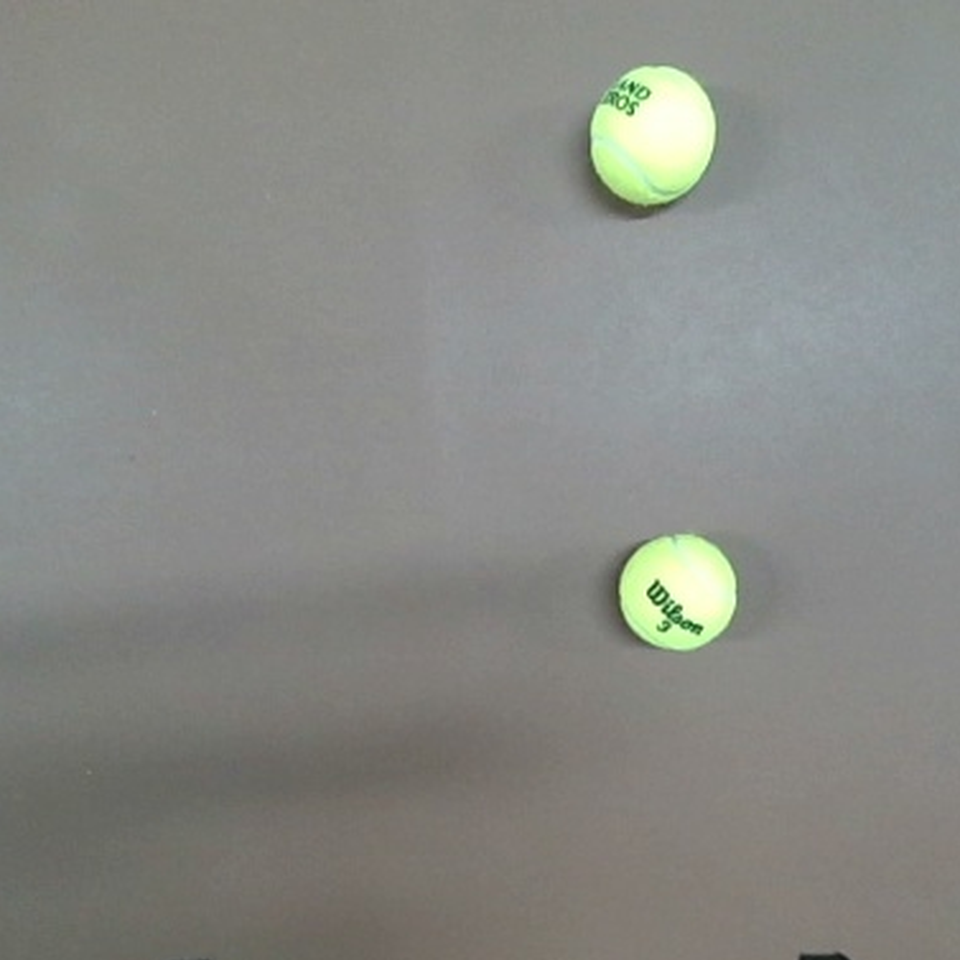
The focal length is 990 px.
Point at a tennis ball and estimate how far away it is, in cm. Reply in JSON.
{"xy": [655, 115], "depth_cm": 50.6}
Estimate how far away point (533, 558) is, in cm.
61.3
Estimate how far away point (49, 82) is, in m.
0.562
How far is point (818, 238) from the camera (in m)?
0.574
